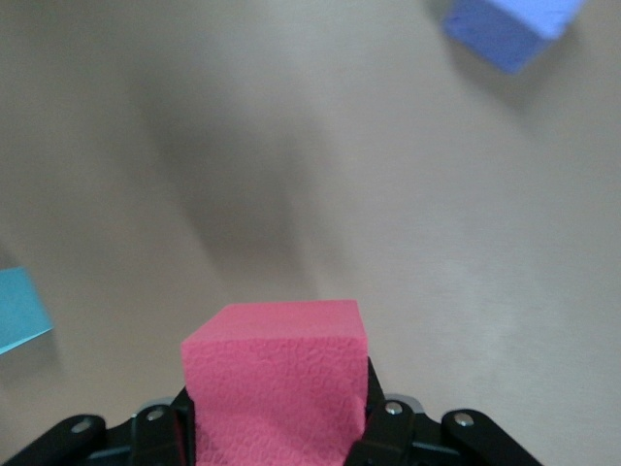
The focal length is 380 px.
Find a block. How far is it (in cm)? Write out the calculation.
Position in the image: (277, 382)
Opposite edges: (186, 388), (367, 382)
Size in the image = sqrt((367 - 186)^2 + (388 - 382)^2) = 181 px
True size ≈ 5.8 cm
Depth = focal length * true size / size in the image = 380 * 5.8 / 181 = 12.2 cm
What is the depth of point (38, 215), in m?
0.321
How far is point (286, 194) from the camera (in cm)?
29.2
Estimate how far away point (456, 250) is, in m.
0.280
